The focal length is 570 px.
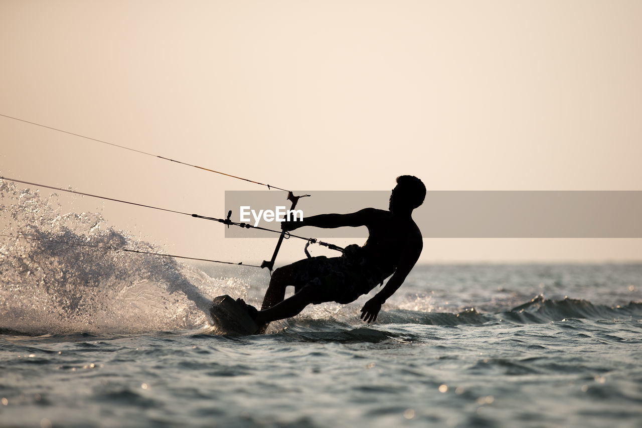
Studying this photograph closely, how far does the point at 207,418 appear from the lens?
128 inches

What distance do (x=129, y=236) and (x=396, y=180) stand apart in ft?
14.1

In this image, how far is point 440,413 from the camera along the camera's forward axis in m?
3.45

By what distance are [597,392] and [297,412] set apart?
2152mm

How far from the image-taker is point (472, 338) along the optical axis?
7105mm

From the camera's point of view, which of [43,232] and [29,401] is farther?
[43,232]

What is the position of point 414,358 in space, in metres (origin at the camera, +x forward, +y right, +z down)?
(5.28, 0.86, 1.33)

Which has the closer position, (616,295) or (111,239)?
(111,239)

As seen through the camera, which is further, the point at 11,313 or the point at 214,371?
the point at 11,313

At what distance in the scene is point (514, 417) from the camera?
133 inches

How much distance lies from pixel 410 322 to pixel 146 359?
5.52 meters

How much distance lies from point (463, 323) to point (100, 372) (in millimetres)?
6935

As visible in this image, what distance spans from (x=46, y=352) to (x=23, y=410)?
1.99 metres

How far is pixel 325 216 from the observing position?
258 inches

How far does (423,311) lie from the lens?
11.3 metres

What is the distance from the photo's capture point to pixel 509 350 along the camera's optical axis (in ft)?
19.4

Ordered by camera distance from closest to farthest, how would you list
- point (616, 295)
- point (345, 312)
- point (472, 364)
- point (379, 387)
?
point (379, 387)
point (472, 364)
point (345, 312)
point (616, 295)

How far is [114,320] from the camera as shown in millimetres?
7664

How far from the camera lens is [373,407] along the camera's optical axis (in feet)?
11.7

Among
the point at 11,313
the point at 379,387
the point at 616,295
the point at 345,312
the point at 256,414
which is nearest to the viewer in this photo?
the point at 256,414

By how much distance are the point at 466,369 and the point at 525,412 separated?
4.40ft

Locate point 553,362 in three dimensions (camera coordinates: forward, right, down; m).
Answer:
(5.17, 2.10, 1.33)

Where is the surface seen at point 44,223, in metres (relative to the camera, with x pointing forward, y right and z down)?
(8.10, -3.91, 0.13)
